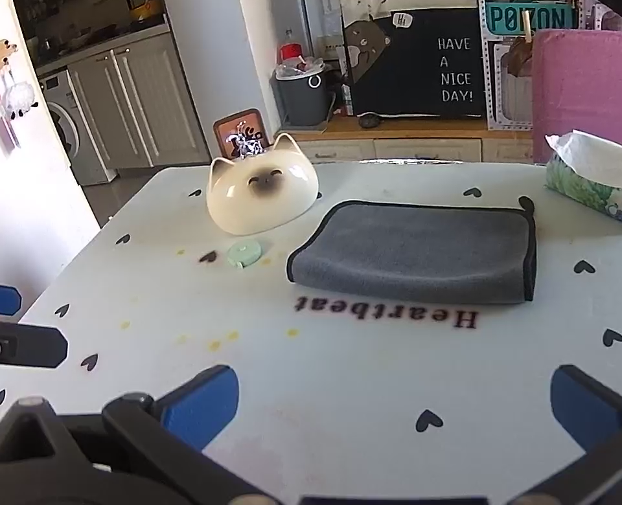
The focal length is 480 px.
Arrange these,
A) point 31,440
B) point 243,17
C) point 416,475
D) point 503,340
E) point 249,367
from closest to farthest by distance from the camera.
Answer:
point 31,440 → point 416,475 → point 503,340 → point 249,367 → point 243,17

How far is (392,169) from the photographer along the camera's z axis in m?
0.79

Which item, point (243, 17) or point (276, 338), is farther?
point (243, 17)

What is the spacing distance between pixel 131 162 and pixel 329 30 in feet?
4.73

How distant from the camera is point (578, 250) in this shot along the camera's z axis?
1.757 ft

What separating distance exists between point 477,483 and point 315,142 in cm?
201.6

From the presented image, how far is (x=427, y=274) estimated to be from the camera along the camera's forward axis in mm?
550

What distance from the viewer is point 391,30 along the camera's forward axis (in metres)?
1.85

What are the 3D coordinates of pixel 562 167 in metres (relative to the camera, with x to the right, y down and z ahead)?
(0.343, -0.119, 0.592)

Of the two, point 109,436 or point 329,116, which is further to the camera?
point 329,116

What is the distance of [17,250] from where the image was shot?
1164mm

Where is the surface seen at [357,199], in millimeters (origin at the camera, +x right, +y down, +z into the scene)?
(71, -82, 745)

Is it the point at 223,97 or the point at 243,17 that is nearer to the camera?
the point at 243,17

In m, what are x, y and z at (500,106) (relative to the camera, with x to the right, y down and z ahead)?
(0.754, -0.600, 1.786)

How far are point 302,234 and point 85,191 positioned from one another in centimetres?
285.3

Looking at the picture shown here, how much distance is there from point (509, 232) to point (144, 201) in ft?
2.25

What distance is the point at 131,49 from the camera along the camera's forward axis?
7.524ft

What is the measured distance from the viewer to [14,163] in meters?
1.12

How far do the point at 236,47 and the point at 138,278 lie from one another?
1666mm

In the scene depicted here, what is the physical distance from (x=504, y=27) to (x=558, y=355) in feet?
5.15

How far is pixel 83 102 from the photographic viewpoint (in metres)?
2.67

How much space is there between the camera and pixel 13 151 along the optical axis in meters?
1.12

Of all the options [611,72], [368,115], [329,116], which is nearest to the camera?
[611,72]
